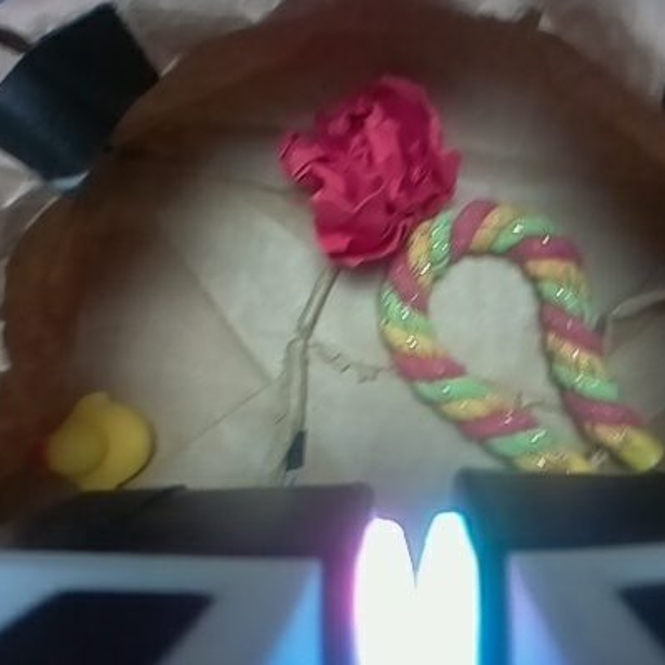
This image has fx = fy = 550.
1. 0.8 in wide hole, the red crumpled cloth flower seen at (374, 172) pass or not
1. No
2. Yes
1.
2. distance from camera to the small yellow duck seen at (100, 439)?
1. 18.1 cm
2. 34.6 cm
1.
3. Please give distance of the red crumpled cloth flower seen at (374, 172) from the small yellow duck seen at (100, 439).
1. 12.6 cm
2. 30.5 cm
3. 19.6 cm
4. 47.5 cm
1.
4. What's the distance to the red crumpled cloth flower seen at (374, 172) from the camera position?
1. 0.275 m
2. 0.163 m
2.
